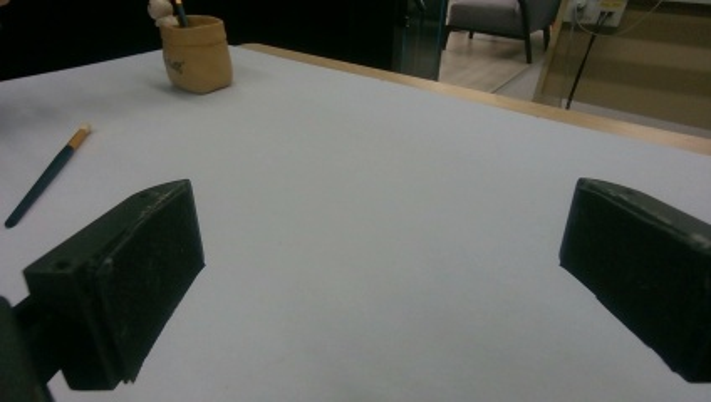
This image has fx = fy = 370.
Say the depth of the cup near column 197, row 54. approximately 423 millimeters
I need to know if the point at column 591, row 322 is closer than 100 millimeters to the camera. no
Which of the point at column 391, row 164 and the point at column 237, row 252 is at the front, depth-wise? the point at column 237, row 252
